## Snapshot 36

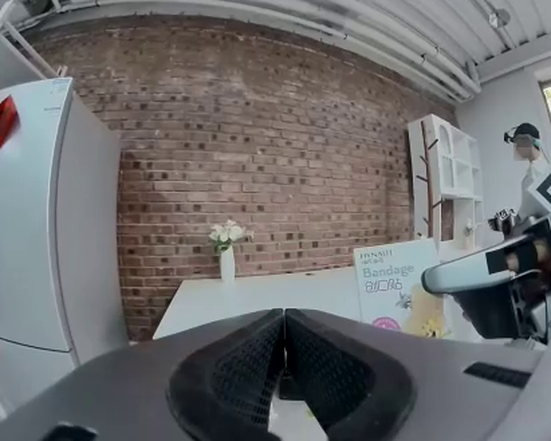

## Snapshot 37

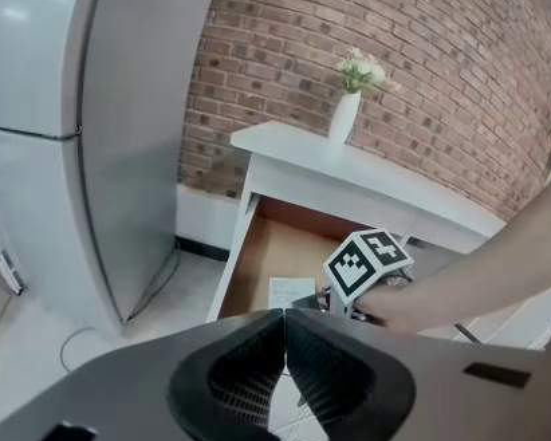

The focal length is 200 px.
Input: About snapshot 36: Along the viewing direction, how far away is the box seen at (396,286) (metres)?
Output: roughly 0.18 meters
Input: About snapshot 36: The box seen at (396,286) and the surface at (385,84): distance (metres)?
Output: roughly 2.21 meters
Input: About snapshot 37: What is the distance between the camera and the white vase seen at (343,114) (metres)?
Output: roughly 0.65 meters
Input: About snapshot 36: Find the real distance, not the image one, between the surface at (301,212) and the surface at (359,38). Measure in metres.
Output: roughly 1.66 meters
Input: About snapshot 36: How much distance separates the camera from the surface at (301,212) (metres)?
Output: roughly 1.31 meters
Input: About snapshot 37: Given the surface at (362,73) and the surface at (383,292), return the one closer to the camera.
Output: the surface at (383,292)
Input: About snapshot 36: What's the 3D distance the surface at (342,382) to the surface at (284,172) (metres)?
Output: roughly 1.26 meters
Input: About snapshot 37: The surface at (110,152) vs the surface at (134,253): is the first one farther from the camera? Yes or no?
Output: no
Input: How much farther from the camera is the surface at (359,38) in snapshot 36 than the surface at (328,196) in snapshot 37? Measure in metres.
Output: 1.00 meters
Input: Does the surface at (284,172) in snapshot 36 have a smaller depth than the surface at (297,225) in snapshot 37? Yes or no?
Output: no
